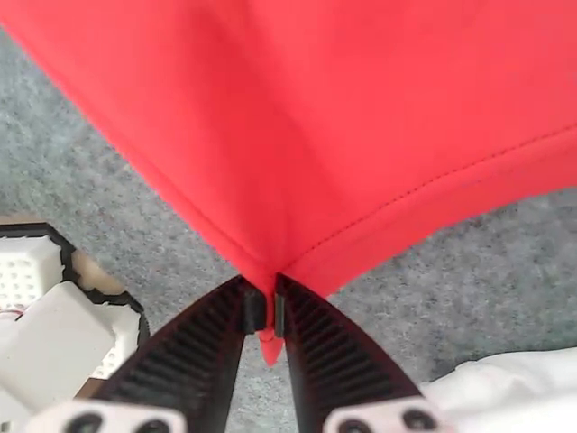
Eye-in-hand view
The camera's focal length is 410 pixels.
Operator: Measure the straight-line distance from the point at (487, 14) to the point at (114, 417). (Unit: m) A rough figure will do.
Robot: Around 0.12 meters, point to point.
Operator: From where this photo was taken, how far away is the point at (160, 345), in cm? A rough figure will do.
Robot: The point at (160, 345) sits about 9 centimeters away.
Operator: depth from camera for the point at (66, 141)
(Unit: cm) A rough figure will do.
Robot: Estimated at 18 centimeters.
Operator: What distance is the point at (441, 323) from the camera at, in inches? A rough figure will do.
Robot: Its depth is about 7 inches.
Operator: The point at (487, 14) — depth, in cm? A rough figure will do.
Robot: 11 centimeters, roughly.
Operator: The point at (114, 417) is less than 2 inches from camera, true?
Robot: no
